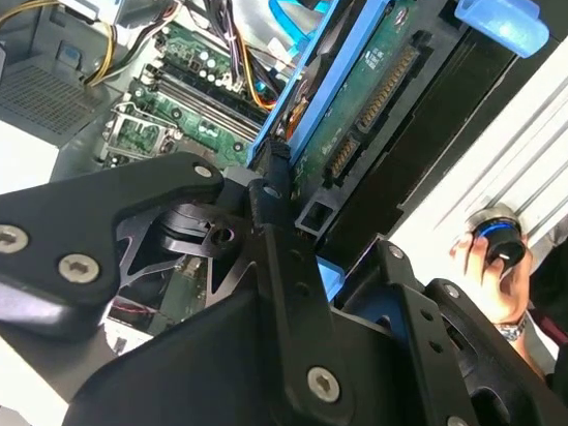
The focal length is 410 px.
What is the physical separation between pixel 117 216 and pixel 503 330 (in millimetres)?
600

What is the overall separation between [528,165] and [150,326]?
467 millimetres

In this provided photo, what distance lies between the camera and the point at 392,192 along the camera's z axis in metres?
0.121

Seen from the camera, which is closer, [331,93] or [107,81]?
[331,93]

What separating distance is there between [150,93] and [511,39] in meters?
0.392

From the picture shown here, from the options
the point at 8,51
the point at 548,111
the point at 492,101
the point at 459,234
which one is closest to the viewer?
the point at 492,101

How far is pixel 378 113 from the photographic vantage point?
11.2cm

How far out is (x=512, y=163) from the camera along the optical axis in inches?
19.37

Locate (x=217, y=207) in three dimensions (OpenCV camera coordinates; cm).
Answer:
(-1.8, -0.2, 11.5)

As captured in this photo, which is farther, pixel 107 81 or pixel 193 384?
pixel 107 81

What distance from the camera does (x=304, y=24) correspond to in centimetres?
40.6

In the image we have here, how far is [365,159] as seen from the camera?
116 mm

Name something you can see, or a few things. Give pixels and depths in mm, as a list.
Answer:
- disk [368, 114]: 115 mm

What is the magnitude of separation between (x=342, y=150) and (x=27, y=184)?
301mm

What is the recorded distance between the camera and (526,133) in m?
0.473

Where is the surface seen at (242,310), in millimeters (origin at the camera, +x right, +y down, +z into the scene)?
(-8, 19, 79)

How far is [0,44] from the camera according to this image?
27.6 centimetres

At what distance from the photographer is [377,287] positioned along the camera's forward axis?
11.3 cm
